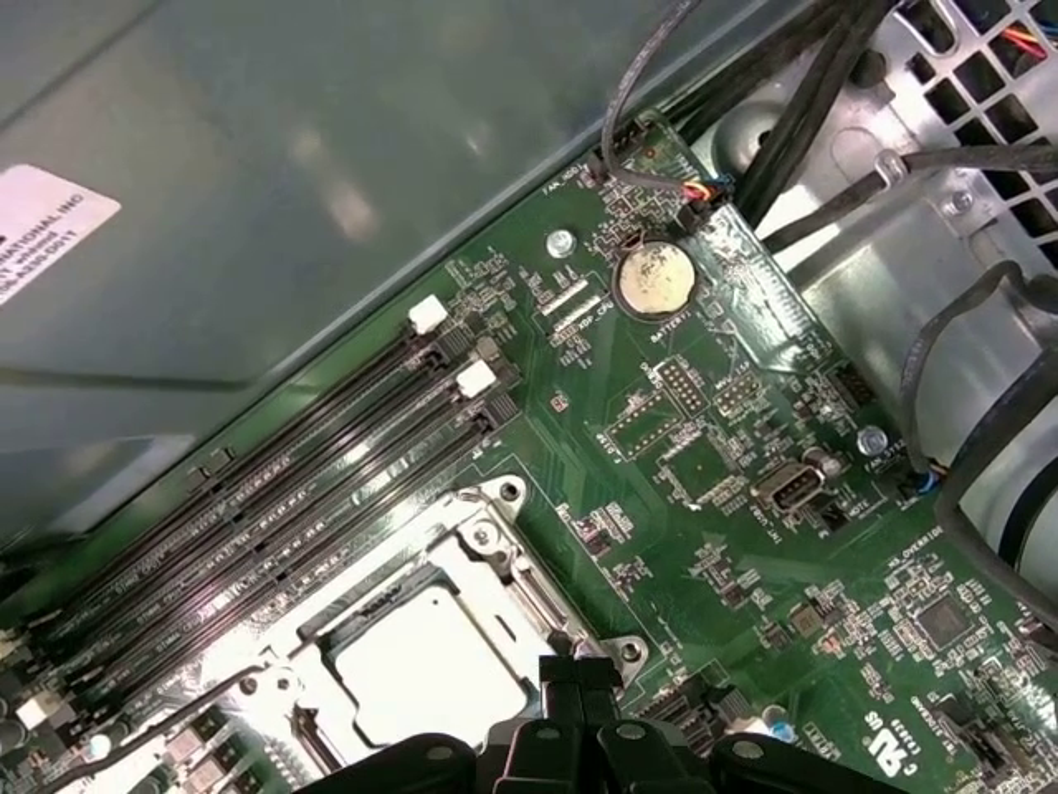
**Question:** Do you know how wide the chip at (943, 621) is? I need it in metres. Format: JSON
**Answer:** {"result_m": 0.011}

